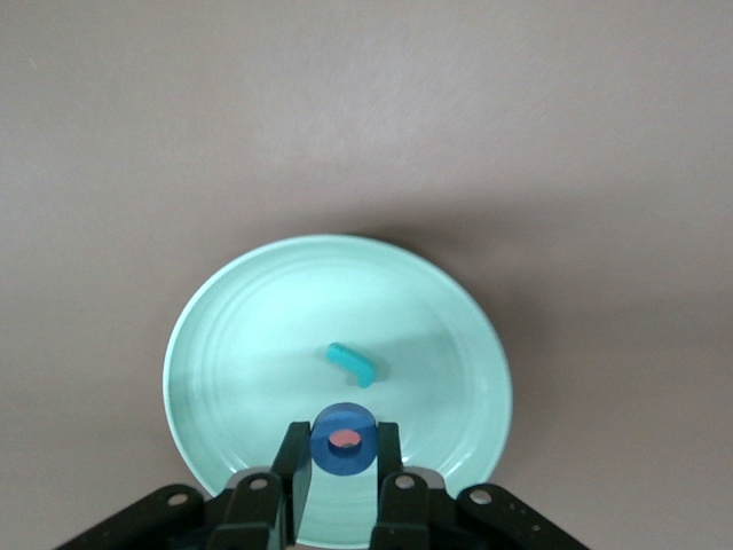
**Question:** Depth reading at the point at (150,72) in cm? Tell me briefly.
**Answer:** Roughly 23.4 centimetres.

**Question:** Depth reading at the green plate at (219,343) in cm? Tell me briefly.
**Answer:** Roughly 25.6 centimetres.

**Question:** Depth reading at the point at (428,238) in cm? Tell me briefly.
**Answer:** Roughly 24.7 centimetres.

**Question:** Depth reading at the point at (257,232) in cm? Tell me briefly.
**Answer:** Roughly 25.2 centimetres.

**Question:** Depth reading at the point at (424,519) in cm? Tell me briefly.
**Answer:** Roughly 10.0 centimetres.

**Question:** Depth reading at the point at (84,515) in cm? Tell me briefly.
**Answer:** Roughly 31.0 centimetres.

